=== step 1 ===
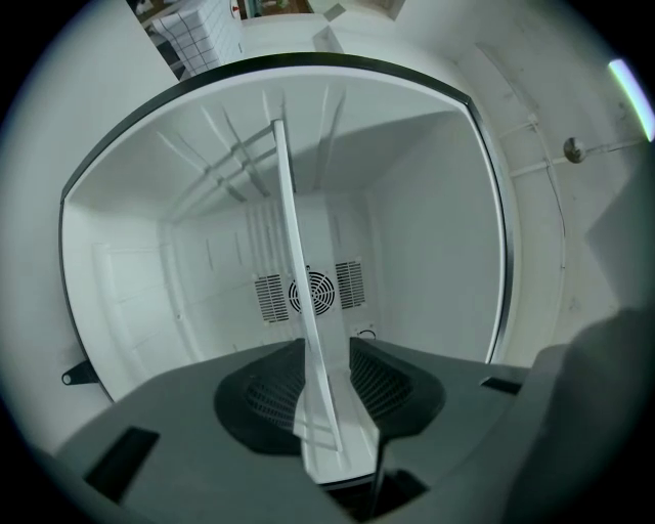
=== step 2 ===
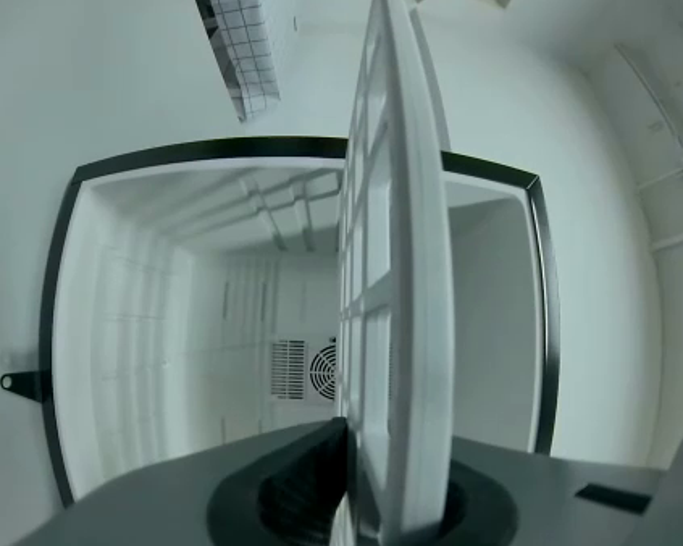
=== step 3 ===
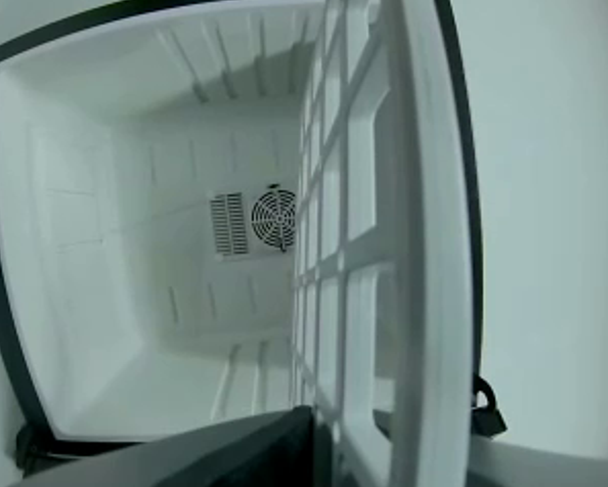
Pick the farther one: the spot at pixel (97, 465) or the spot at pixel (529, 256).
The spot at pixel (529, 256)

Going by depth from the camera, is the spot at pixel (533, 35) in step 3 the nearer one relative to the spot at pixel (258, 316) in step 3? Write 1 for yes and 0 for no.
0

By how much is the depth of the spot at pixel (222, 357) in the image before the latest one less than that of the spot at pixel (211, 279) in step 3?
82 millimeters

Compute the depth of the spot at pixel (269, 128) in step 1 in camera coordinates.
About 95 millimeters

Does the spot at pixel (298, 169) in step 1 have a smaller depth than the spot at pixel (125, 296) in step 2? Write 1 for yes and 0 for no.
1

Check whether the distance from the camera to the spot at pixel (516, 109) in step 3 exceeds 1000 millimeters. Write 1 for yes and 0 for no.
0

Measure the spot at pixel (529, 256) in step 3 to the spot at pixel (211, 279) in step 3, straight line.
About 624 millimeters

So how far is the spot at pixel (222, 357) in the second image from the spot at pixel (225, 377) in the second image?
About 30 millimeters

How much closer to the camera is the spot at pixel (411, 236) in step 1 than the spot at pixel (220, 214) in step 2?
64 millimeters

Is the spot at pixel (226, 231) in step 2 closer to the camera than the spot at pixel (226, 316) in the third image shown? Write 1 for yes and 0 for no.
1

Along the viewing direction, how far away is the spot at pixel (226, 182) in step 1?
About 158 millimeters

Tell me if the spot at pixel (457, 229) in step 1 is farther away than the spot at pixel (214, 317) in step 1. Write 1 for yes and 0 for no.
0

